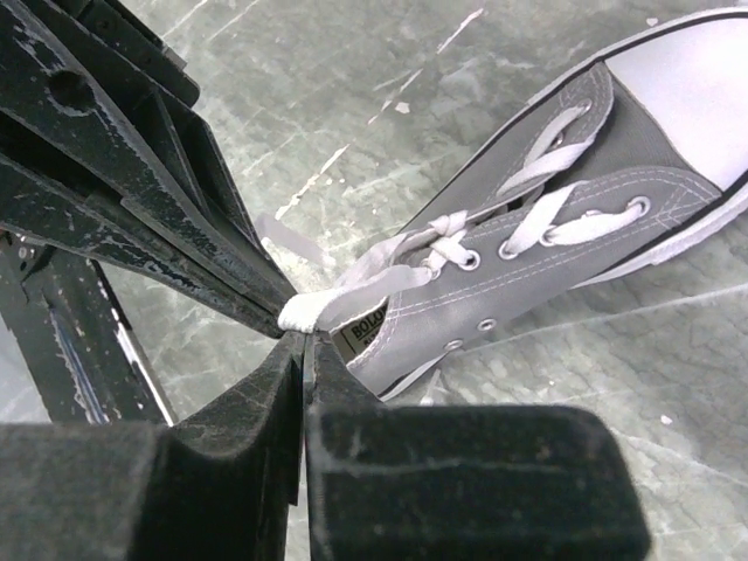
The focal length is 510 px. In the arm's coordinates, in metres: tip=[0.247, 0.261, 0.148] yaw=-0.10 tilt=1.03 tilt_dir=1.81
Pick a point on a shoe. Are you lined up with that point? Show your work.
Shoe: at (659, 137)
Where the gripper would land if lowered vertically: (403, 333)
Error right in the picture ≈ 0.097 m
Error up in the picture ≈ 0.074 m
Picture right, in the arm's axes = (cos(yaw), sin(yaw)) = (cos(-0.10), sin(-0.10)) = (0.995, -0.100)
Picture up, in the arm's axes = (-sin(yaw), cos(yaw)) = (0.100, 0.995)
Move = error right · picture right + error up · picture up = 0.097 · (0.995, -0.100) + 0.074 · (0.100, 0.995) = (0.104, 0.064) m
New position = tip + move = (0.247, 0.261) + (0.104, 0.064) = (0.351, 0.325) m
Distance to move = √(0.104² + 0.064²) = 0.122 m
Lined up (within 0.02 m)? 0.122 ≥ 0.02, so no
